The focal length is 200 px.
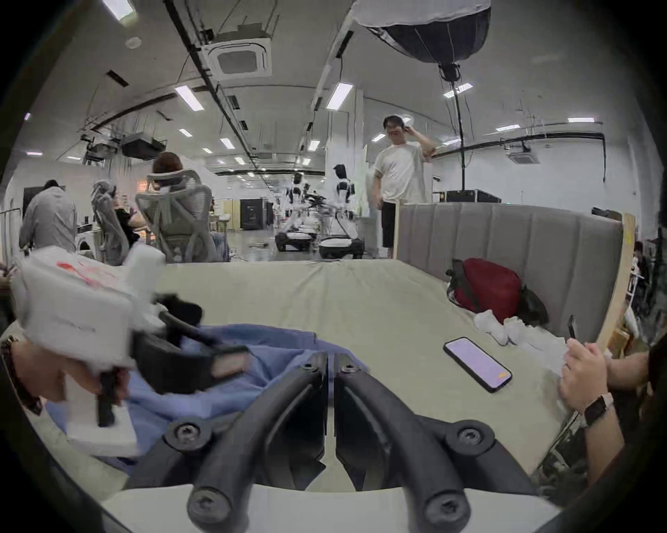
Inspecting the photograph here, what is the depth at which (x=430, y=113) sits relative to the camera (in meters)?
5.311

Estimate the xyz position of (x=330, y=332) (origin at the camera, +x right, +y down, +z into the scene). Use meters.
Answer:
(-0.008, 0.149, 0.433)

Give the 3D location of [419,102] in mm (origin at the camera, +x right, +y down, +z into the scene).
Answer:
(2941, -5640, 4826)

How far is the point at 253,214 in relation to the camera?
6729 mm

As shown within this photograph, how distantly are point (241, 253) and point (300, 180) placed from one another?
179.4 cm

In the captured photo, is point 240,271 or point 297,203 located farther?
point 297,203

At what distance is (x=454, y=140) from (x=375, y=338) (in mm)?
9236

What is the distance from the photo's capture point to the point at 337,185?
281.7cm

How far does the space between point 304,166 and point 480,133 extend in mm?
6947

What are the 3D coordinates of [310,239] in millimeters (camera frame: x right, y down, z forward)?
(-453, -533, 3772)

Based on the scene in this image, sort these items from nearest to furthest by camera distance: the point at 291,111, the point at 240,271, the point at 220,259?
the point at 240,271 → the point at 220,259 → the point at 291,111

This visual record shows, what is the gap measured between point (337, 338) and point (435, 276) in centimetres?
63.9

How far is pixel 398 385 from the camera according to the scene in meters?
0.280

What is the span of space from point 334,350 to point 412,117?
28.134 ft

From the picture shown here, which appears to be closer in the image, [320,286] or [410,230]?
[320,286]

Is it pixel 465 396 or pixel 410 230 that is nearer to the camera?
pixel 465 396

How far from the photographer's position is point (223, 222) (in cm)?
131.1

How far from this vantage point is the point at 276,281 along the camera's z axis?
0.737m

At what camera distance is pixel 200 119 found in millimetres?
4667

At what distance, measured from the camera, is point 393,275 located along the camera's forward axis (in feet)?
2.837

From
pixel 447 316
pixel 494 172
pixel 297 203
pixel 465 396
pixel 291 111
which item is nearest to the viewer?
pixel 465 396

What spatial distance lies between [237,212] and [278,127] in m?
3.814

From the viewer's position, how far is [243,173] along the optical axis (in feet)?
22.326
